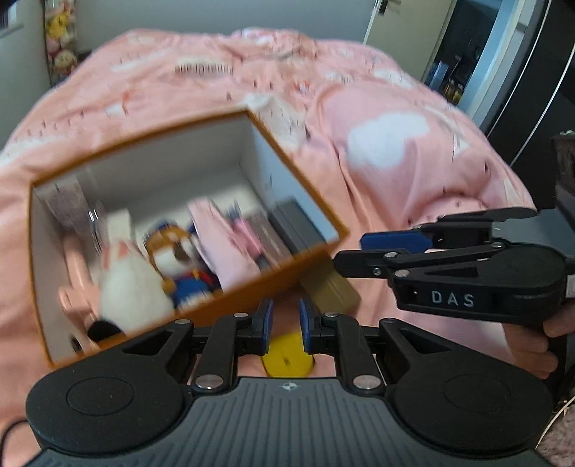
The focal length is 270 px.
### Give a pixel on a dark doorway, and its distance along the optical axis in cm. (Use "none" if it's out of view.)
467,54, 272.5 cm

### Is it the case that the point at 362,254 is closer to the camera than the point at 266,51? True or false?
true

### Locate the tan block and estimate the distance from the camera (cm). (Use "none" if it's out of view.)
334,287, 27.3 cm

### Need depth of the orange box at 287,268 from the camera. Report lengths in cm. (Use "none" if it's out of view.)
22.8 cm

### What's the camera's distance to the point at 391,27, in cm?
162.3 cm

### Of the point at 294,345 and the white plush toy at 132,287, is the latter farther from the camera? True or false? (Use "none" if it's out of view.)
false

